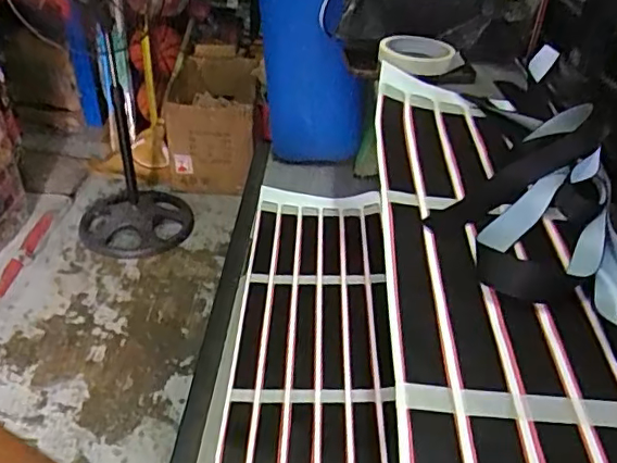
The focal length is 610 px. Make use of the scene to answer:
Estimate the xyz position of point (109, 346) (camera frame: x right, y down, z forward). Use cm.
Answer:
(-59.3, 34.1, 183.6)

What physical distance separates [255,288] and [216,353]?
123 mm

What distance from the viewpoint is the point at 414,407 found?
1.111 ft

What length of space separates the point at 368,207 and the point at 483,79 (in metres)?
0.33

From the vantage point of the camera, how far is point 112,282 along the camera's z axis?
211.5 cm

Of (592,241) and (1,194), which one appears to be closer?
(592,241)

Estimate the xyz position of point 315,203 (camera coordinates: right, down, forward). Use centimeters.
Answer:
(1.3, -4.8, 105.5)

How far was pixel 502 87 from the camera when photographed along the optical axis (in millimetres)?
744

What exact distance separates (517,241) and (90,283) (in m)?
1.86

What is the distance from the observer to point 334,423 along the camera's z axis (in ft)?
2.24

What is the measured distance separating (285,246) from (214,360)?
240 mm

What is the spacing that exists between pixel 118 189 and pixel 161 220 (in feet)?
1.04

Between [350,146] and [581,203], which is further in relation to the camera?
[350,146]

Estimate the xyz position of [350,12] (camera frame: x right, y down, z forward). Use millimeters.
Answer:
(56, -293, 812)

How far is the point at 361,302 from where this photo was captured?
85.6cm

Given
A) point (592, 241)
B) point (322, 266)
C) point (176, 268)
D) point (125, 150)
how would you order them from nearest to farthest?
point (592, 241) → point (322, 266) → point (176, 268) → point (125, 150)

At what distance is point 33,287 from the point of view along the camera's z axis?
6.845 ft

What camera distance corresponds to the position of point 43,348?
183.3cm

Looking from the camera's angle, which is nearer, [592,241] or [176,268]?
[592,241]

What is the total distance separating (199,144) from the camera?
247.8cm

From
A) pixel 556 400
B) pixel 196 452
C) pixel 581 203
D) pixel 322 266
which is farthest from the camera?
pixel 322 266

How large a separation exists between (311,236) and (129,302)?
1.20 meters

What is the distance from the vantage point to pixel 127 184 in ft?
8.10
